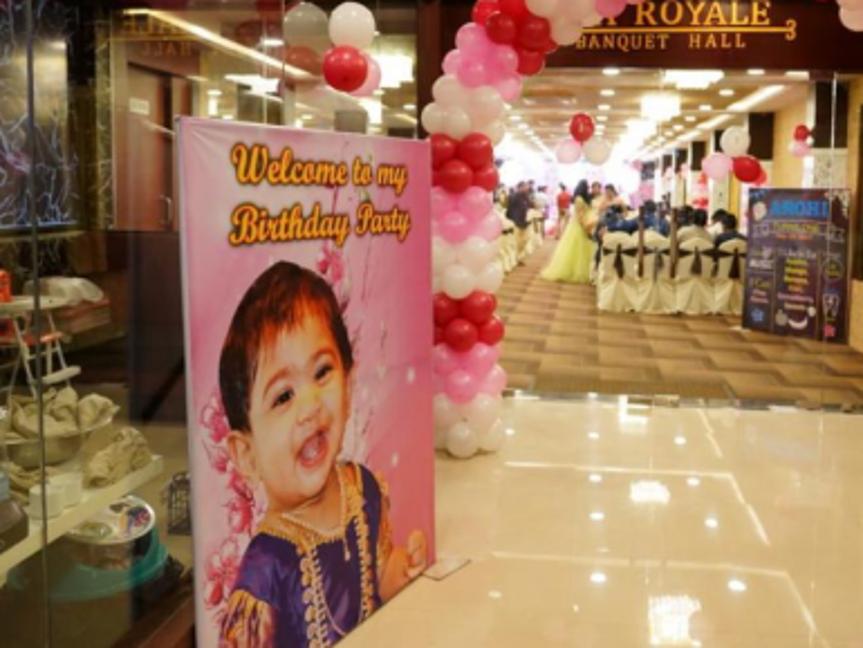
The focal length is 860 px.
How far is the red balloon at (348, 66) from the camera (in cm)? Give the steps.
Opposite edges: (321, 69), (369, 69)
Real size: about 23.0 cm
Size in pixels = 369 - 321 = 48 px
Distance from the camera = focal length * real size / size in pixels = 860 * 23.0 / 48 = 412.1 cm
